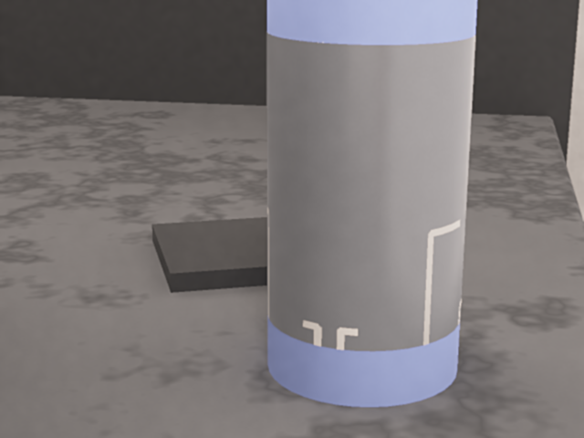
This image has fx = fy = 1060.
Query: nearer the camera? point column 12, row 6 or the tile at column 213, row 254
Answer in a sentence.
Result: Of point column 12, row 6 and the tile at column 213, row 254, the one in front from the camera's view is the tile at column 213, row 254.
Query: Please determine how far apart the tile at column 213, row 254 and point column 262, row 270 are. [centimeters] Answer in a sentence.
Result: The vector from the tile at column 213, row 254 to point column 262, row 270 has a length of 2.1 centimetres.
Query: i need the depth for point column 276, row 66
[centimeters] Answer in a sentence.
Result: The distance from the camera to point column 276, row 66 is 25.3 centimetres.
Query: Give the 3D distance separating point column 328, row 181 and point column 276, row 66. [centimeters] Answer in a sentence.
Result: The vector from point column 328, row 181 to point column 276, row 66 has a length of 3.1 centimetres.
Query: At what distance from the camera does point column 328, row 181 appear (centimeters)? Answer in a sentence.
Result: Looking through the camera, point column 328, row 181 is about 24.9 centimetres away.
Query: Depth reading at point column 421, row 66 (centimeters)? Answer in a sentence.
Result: Point column 421, row 66 is at a depth of 24.0 centimetres.
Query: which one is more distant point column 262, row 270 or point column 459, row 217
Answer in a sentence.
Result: Given point column 262, row 270 and point column 459, row 217, the farther one from the lens is point column 262, row 270.
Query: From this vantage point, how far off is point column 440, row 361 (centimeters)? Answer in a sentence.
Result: The distance between the camera and point column 440, row 361 comes out to 26.8 centimetres.
